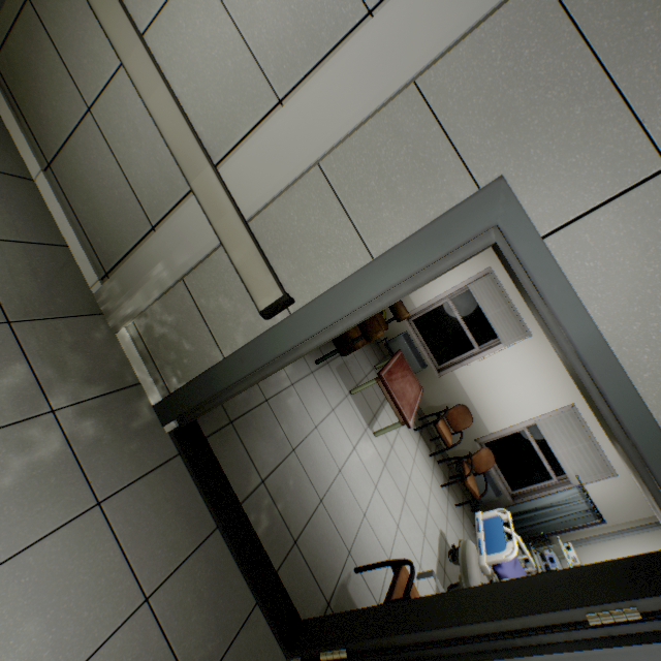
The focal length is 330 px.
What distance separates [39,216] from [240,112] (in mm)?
1492

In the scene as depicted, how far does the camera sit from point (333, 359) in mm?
4535

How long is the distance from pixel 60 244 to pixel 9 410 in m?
1.11

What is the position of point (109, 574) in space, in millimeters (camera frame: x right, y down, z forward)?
(-993, 1100, 1488)

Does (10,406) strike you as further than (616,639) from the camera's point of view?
Yes

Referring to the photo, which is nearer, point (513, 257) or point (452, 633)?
point (513, 257)

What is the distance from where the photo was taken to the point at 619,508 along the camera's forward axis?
18.2ft

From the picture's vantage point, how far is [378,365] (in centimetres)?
575

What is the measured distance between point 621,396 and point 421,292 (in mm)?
5164

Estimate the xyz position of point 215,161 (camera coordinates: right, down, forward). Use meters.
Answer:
(-0.58, -0.85, 1.67)

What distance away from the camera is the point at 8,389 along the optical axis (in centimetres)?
152

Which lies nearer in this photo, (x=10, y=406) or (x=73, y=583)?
(x=73, y=583)

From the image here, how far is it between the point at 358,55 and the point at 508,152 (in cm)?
72

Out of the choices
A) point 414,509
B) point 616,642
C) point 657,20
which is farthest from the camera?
point 414,509

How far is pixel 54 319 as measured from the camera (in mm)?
1828

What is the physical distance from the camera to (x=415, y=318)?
643 cm

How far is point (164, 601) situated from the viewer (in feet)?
5.27

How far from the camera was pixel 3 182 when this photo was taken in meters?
1.98

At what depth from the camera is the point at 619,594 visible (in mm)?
1321

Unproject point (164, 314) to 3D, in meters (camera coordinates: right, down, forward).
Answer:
(-0.98, -0.09, 1.94)

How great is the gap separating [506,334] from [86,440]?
19.6 feet

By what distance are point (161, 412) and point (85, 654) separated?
1.06 meters

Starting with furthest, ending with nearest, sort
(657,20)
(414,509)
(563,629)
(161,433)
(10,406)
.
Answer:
(414,509) > (161,433) > (10,406) > (563,629) > (657,20)
